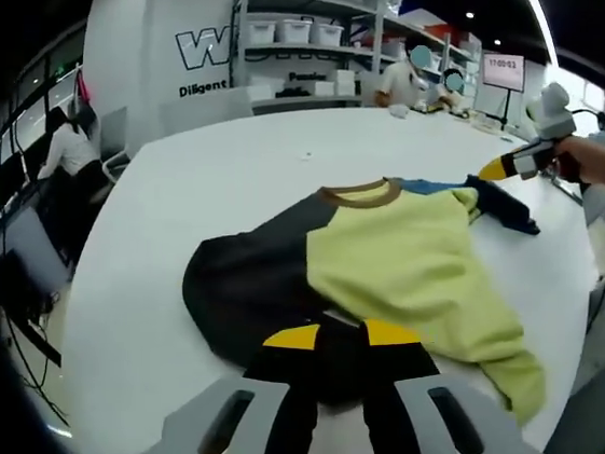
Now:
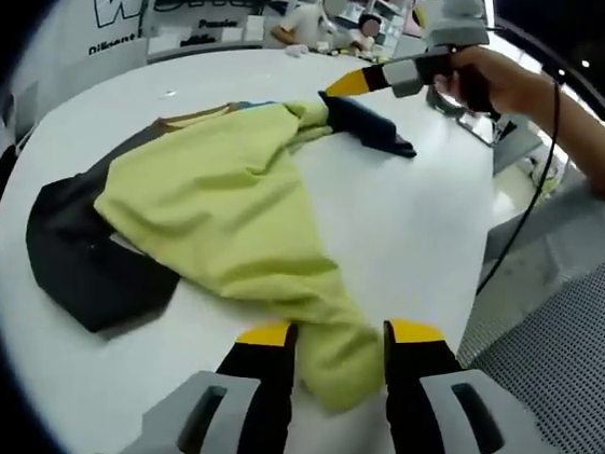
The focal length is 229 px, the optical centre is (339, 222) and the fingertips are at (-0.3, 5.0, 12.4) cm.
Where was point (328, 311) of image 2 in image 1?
[525, 360]
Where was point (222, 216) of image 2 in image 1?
[452, 301]
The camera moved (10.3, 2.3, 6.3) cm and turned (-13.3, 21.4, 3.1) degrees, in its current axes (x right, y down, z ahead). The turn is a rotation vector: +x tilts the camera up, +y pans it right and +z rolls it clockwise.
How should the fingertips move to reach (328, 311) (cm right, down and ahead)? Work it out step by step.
Same point in image 1: (525, 360)
Lens distortion: too large to triangulate
Estimated depth: about 11.9 cm
Right of the camera: about -0.6 cm
Down from the camera: about 4.9 cm
Offset = (right, down, depth) - fingertips = (-0.6, 4.9, 11.9) - (-0.3, 5.0, 12.4) = (-0.3, -0.1, -0.5) cm
Is that point where the fingertips would close? yes
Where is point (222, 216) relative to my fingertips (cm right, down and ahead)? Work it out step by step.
Same point in image 1: (452, 301)
Lens distortion: too large to triangulate
Estimated depth: about 13.3 cm
Right of the camera: about -7.5 cm
Down from the camera: about -0.4 cm
Offset = (right, down, depth) - fingertips = (-7.5, -0.4, 13.3) - (-0.3, 5.0, 12.4) = (-7.2, -5.4, 0.9) cm
Is that point where the fingertips would close? no
